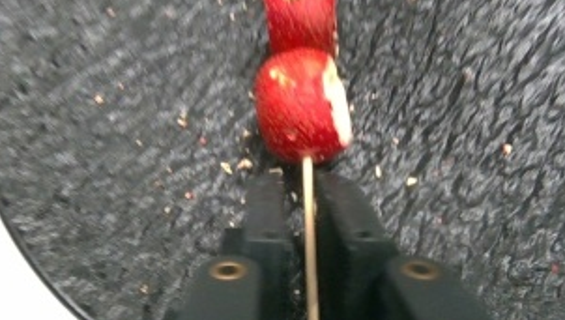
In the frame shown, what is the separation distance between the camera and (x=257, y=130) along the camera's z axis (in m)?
0.128

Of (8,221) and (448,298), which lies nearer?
(448,298)

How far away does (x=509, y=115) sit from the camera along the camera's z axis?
0.140 metres

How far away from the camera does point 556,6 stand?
0.153 meters

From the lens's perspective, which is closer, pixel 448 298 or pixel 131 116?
pixel 448 298

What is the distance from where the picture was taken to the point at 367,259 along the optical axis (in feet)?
0.235

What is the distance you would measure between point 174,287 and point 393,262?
56 millimetres

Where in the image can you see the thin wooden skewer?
(309, 268)

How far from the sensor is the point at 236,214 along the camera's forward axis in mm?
114

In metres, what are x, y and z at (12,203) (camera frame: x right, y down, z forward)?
(-0.068, 0.011, 0.097)

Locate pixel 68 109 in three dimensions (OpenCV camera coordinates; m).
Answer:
(-0.062, -0.015, 0.115)

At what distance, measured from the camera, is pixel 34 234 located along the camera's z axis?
9.5 centimetres

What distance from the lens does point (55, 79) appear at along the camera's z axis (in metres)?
0.117

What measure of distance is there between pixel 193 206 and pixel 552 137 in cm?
11.5

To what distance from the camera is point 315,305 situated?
8.4 cm

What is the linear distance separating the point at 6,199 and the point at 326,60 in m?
0.086

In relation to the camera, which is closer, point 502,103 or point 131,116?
point 131,116

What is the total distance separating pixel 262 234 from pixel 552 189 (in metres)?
0.099
